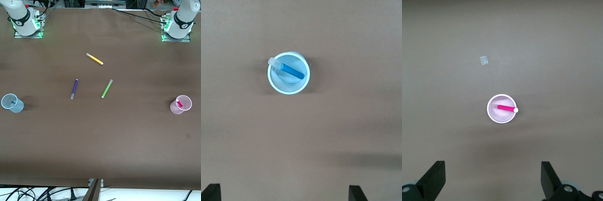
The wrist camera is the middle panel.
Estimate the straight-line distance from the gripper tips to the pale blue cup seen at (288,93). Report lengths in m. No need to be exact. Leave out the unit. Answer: 0.34
